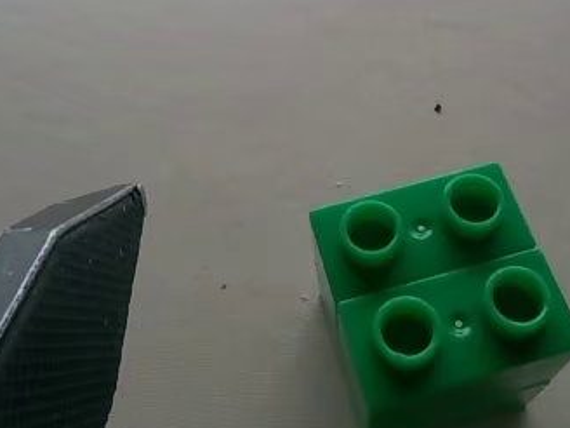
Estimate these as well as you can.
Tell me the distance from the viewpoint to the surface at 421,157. 146 mm from the camera.
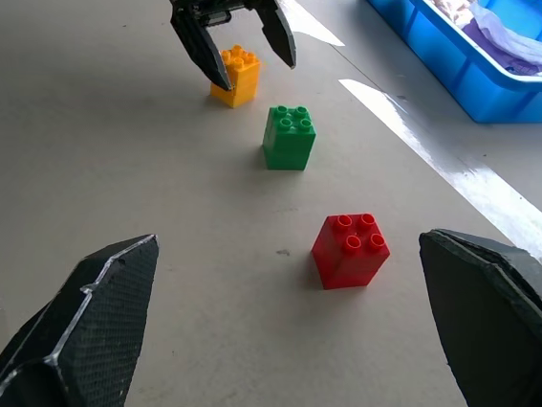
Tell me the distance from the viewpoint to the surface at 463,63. 404 mm from the camera.
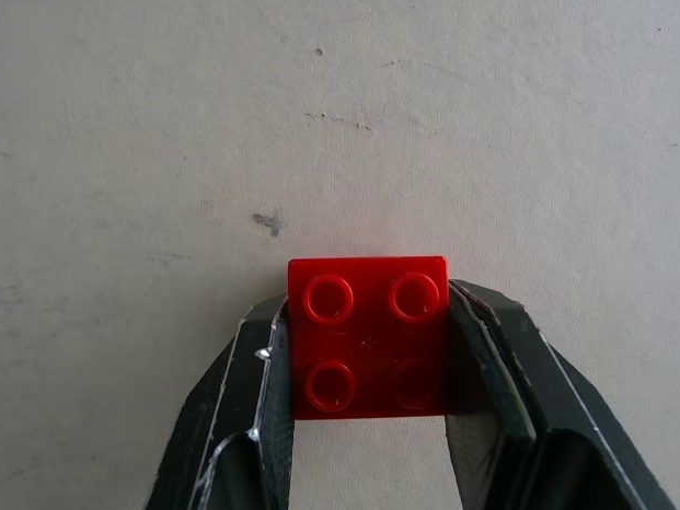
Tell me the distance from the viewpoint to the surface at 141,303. 110 mm from the camera.
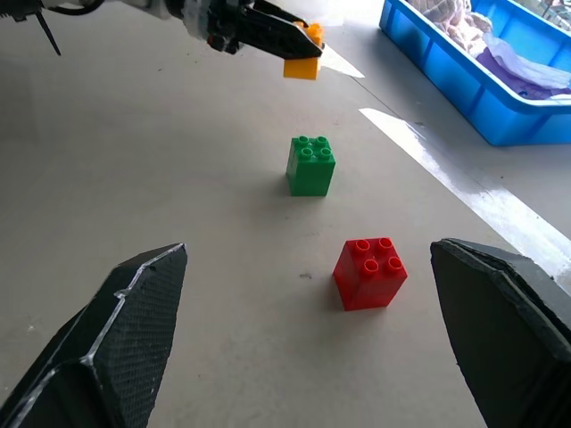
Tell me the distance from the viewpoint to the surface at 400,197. 302 mm from the camera.
